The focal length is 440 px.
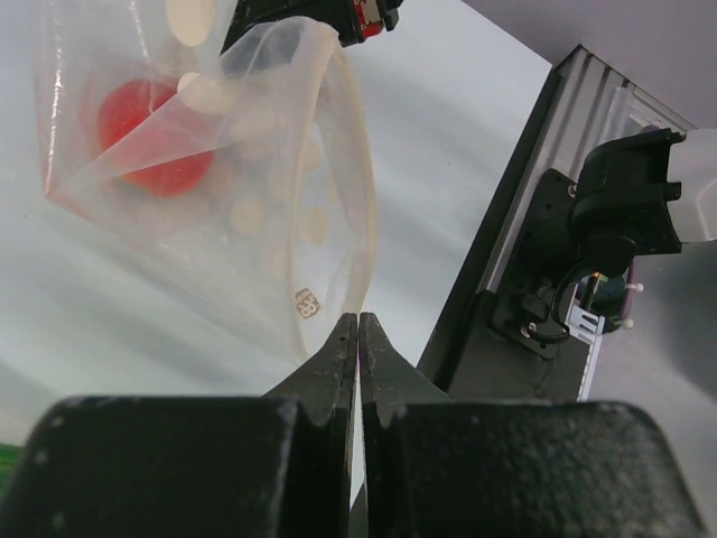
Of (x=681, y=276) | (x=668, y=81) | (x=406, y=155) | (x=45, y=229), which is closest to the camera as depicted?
(x=45, y=229)

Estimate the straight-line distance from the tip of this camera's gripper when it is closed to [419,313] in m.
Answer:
0.243

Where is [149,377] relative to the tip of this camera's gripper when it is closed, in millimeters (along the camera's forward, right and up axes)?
(155, -145, -59)

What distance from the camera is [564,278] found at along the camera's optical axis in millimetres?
387

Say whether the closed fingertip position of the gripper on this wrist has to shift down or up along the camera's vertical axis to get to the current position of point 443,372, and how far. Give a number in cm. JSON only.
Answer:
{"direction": "down", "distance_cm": 7.3}

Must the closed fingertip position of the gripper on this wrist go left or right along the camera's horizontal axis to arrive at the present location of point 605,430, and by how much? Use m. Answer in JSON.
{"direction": "right", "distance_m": 0.021}

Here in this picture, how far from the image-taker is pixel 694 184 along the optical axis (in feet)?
0.921

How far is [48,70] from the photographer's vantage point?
13.51 inches

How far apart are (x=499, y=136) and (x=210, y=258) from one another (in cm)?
33.1

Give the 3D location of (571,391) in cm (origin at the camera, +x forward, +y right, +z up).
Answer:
(39.5, 19.2, -11.4)

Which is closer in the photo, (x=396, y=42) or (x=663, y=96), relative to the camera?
(x=396, y=42)

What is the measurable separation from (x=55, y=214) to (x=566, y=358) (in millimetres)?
440

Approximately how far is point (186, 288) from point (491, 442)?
1.076 feet

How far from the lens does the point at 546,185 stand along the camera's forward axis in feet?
1.520

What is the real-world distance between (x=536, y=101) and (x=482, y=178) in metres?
0.142

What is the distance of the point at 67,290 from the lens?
0.306m

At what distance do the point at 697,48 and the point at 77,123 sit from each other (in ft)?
2.152

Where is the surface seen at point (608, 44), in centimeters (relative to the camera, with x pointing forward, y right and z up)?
(55.1, 31.5, 28.0)

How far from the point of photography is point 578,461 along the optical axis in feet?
0.105

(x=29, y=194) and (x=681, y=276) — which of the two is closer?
(x=29, y=194)

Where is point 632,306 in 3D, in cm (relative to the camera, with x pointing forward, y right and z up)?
(45.5, 28.5, -4.2)

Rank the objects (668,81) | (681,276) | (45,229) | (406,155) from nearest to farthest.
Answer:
(45,229), (406,155), (681,276), (668,81)

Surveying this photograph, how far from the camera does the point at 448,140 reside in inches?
17.90

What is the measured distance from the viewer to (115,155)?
326 millimetres

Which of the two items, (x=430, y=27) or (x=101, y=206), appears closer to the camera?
(x=101, y=206)

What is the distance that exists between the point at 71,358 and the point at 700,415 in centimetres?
56.3

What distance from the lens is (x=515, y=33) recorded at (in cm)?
59.0
